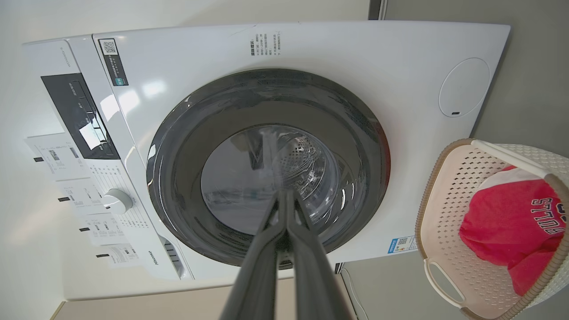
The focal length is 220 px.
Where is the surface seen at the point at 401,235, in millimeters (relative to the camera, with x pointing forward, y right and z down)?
(666, 357, 176)

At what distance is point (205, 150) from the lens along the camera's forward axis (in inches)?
16.93

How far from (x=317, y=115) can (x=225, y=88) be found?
0.569 feet

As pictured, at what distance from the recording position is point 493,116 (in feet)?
1.54

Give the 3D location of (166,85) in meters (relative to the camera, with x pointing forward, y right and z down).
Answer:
(0.393, -0.214, -0.167)

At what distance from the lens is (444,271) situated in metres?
0.48

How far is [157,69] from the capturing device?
38.1 centimetres

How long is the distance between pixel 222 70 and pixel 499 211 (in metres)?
0.57

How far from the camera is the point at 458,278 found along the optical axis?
462 mm

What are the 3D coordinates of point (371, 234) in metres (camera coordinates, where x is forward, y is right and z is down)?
(0.649, 0.257, 0.166)

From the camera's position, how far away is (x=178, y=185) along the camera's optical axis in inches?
18.02

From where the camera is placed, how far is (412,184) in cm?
57.1

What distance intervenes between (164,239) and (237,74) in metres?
0.47

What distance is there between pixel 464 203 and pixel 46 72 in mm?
896

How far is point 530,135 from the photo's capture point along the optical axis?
0.40 m

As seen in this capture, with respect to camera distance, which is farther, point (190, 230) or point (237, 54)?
point (190, 230)

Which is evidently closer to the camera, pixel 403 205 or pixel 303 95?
pixel 303 95

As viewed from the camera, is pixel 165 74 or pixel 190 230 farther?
pixel 190 230

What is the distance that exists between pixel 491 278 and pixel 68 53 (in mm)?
923

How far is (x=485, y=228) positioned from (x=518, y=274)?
9.5 cm

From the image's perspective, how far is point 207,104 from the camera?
37.5cm
